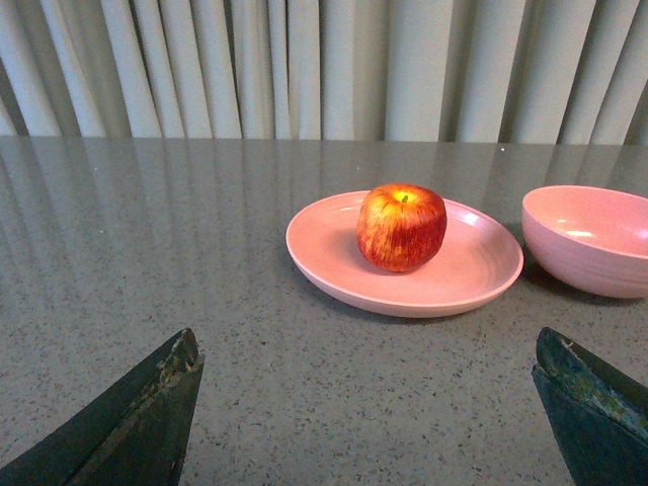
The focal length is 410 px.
What's the approach-axis offset to the plate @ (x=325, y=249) from the fingertips? Answer in centimeters. Return JSON.
Answer: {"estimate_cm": 23.2}
How far laterally do the gripper fingers have to travel to be aligned with the plate? Answer in centimeters. Return JSON. Count left as positive.
Answer: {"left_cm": 0.7}
How far should I advance the hand so its fingertips are level with the apple? Answer in centimeters. Return JSON.
Answer: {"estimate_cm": 18.5}
How big is the sideways gap from the hand to the apple, and which way? Answer in centimeters. Return JSON. Positive means left.
Answer: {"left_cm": -4.9}
